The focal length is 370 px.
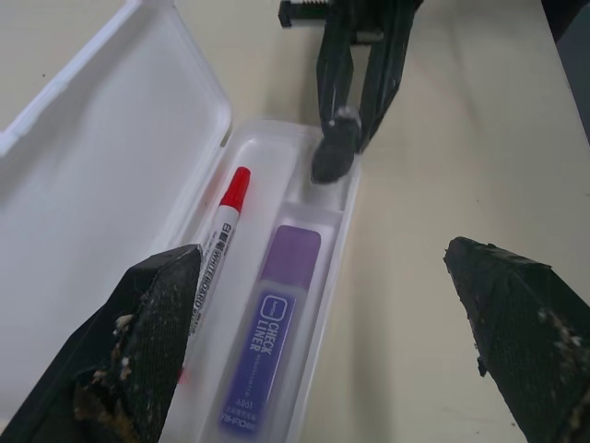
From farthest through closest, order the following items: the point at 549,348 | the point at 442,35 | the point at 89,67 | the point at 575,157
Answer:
the point at 442,35, the point at 575,157, the point at 89,67, the point at 549,348

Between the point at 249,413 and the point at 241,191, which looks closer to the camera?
the point at 249,413

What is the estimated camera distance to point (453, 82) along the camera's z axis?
0.265 meters

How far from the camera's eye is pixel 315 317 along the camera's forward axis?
0.598 feet

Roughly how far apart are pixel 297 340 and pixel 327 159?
0.093m

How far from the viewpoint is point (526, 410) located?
0.226ft

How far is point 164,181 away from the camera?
0.194m

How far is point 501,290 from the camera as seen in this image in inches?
3.00

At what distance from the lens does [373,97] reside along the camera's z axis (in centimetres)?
17.5

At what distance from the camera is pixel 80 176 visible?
5.57 inches

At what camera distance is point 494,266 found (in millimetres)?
79

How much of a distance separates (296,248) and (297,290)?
2.4 cm

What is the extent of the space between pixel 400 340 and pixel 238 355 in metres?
0.077

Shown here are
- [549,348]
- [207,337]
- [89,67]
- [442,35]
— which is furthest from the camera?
[442,35]

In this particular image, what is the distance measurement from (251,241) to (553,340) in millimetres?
161

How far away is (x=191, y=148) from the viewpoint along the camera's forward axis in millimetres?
219

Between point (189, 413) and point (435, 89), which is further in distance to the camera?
point (435, 89)

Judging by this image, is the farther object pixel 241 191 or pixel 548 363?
pixel 241 191

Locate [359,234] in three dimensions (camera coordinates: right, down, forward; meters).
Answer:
(0.035, 0.007, 0.206)

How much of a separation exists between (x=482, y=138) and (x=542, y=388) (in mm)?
206

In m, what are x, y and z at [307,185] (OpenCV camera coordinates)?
(0.007, -0.023, 0.224)

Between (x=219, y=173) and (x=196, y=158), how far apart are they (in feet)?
0.056

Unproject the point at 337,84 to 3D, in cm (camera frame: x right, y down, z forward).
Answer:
(2.0, -6.7, 17.6)
